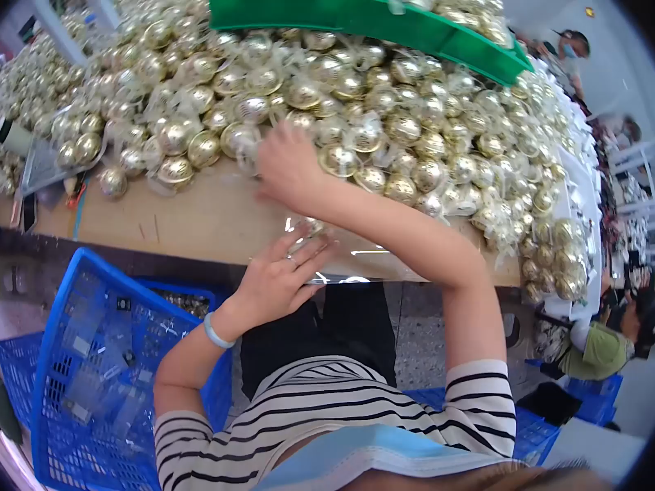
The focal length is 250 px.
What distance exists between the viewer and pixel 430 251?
0.864ft

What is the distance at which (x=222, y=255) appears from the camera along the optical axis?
0.38 meters

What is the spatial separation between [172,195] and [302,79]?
0.28 metres

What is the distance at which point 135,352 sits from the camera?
633mm

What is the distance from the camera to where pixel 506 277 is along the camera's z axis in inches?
18.28

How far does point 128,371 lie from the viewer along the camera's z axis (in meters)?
0.58

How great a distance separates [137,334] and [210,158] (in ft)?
2.45

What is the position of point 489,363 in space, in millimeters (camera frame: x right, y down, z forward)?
(177, 126, 208)

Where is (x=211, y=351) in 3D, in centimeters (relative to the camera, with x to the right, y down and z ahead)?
(-16.8, 15.6, 31.4)

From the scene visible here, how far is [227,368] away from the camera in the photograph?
1.136 feet

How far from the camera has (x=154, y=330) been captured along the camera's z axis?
0.76 metres

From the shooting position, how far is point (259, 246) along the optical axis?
1.302 ft

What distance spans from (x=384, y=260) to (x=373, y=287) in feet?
0.72

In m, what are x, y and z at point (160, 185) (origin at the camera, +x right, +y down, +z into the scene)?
(-0.284, -0.104, 0.352)

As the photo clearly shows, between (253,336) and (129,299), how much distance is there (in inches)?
18.42

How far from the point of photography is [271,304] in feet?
1.04
